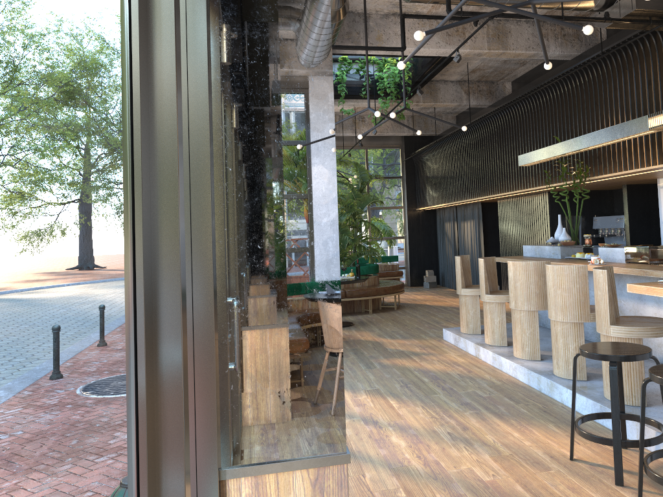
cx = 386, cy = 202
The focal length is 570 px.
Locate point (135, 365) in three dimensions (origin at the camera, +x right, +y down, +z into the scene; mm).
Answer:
(-378, 247, 868)

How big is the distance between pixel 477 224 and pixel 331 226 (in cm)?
1079

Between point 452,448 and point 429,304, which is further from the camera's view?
point 429,304

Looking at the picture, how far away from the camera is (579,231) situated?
287 inches

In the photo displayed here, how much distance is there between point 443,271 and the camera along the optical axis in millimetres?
14907

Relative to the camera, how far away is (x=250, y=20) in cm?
180

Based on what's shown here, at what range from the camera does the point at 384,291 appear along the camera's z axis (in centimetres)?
1049

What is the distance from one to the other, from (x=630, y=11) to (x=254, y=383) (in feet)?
15.8

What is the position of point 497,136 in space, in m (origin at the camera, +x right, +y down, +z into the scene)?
(1.97, -1.18, 10.21)

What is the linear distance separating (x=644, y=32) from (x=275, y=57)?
18.1ft

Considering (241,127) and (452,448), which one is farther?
(452,448)

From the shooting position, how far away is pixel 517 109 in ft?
30.6

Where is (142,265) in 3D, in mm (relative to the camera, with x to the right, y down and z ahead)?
(-374, 96, 884)

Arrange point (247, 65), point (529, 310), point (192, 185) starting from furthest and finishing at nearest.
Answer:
point (529, 310) > point (247, 65) > point (192, 185)

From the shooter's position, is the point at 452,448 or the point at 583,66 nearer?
the point at 452,448

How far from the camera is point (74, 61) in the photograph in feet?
2.00

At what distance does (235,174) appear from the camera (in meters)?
1.76

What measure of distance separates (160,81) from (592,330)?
6281 millimetres

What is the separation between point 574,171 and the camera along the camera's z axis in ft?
25.6

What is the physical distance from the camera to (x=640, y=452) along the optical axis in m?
2.91

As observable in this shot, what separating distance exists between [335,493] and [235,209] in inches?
36.5

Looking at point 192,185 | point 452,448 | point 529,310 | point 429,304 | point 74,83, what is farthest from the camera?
point 429,304

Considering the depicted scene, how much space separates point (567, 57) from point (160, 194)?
28.1 ft
